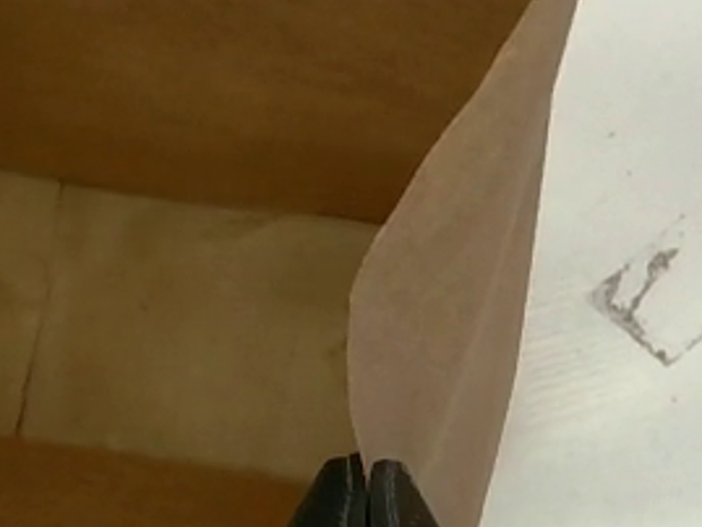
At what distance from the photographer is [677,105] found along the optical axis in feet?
1.42

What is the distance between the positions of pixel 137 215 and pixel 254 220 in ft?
0.16

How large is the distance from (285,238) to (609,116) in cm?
14.5

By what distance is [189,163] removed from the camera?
0.38 m

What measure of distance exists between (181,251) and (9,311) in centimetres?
7.4

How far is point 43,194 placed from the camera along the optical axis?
1.402ft

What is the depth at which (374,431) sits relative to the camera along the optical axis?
5.67 inches

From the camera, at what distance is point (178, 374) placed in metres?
0.41

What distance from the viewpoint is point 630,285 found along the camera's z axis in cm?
42.3

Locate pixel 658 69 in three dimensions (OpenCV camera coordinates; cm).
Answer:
(13.0, -8.1, 43.7)

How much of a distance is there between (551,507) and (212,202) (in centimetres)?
18.5

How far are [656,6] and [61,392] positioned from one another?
29.5 centimetres

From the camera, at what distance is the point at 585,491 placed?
0.41 meters

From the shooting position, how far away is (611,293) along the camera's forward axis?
0.42 m

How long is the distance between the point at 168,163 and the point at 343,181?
6.6cm

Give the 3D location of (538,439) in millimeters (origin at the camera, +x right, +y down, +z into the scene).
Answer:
(77, 73, 416)

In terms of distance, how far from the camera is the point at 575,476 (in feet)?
1.35

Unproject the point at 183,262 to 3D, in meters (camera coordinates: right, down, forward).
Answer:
(-0.067, 0.000, 0.420)
